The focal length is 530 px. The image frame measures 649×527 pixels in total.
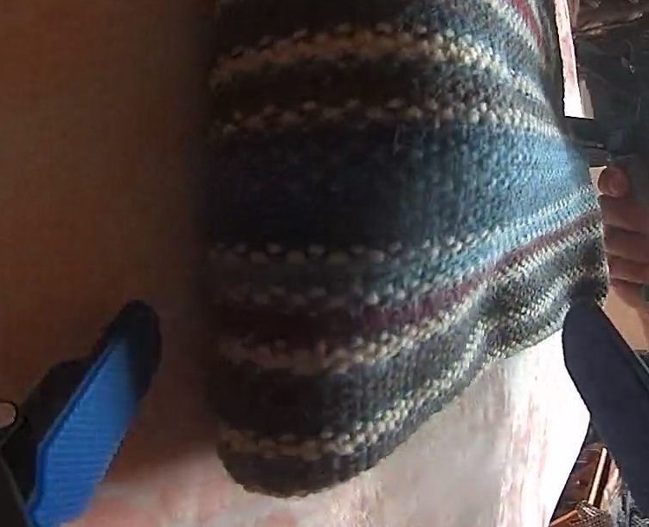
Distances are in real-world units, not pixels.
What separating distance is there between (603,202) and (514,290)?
195 mm

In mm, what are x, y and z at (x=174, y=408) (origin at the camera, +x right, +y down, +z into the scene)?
(-37, 37, 127)

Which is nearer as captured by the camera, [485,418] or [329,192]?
[329,192]

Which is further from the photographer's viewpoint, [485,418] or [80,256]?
[485,418]

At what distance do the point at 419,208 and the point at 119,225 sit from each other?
6.6cm

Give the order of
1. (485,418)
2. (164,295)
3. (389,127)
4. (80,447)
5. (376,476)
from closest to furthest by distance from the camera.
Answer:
(80,447)
(389,127)
(164,295)
(376,476)
(485,418)

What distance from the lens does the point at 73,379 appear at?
0.084 m

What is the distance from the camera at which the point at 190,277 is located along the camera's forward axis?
13.1cm

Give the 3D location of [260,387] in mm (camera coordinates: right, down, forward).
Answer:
(-14, 27, 113)

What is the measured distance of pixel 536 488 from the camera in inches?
16.60

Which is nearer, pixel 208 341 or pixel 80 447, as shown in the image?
pixel 80 447

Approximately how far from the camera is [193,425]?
5.19 inches

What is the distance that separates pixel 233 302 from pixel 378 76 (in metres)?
0.057

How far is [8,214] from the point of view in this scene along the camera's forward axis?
9.1 centimetres

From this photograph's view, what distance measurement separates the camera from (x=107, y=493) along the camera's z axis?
0.109 m

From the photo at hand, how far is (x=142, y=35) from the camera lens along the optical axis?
113mm

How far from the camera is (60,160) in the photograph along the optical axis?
0.100 m

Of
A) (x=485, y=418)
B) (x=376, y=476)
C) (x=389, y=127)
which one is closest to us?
(x=389, y=127)

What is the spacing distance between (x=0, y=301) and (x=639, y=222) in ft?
1.168

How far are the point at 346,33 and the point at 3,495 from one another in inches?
4.08

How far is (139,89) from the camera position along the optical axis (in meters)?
0.115

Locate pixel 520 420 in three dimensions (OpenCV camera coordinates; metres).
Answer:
(0.145, 0.124, 0.377)

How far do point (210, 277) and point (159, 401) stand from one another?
34mm
